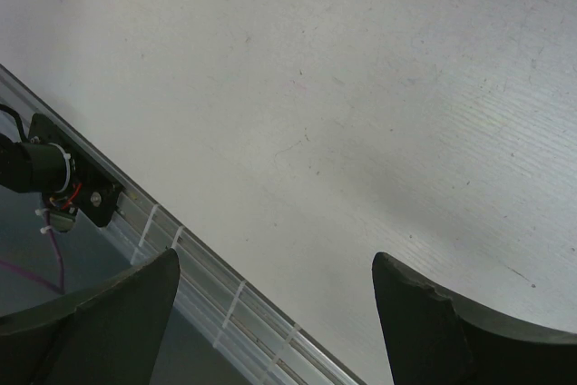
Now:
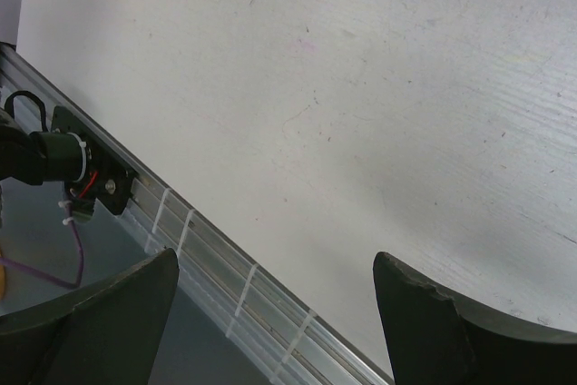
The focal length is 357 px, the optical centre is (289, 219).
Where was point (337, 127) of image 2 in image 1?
[326, 163]
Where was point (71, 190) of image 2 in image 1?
[51, 199]
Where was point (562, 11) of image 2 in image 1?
[515, 88]
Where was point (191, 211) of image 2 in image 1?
[181, 227]
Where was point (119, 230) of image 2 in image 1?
[103, 242]
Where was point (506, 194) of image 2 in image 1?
[469, 233]
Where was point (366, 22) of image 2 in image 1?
[354, 73]
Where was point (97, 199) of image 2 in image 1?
[80, 210]
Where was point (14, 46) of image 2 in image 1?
out of view
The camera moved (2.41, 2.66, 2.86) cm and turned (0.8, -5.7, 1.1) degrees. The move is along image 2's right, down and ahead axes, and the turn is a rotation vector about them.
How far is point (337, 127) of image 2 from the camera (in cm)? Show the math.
In image 1: (326, 163)
Lens distortion: small
Corrected for the turn = (326, 163) rotated by (-0.8, 5.7, -1.1) degrees = (361, 166)
Disparity in y = 166 - 127 = 39 px
Pixels from centre = 166 - 219 = -53 px
Depth = (focal length × move down - pixels from centre × move ahead) / disparity = (357 × 2.66 - (-53) × 2.86) / 39 = (949.62 - (-151.58)) / 39 = 1101.2 / 39 = 28.2 cm
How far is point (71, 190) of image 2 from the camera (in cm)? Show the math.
In image 1: (51, 199)
Lens distortion: small
Corrected for the turn = (51, 199) rotated by (-0.8, 5.7, -1.1) degrees = (99, 209)
Disparity in x = 99 - 71 = 28 px
Pixels from centre = 99 - 289 = -190 px
Depth = (focal length × move right - pixels from centre × move ahead) / disparity = (357 × 2.41 - (-190) × 2.86) / 28 = (860.37 - (-543.4)) / 28 = 1403.77 / 28 = 50.1 cm
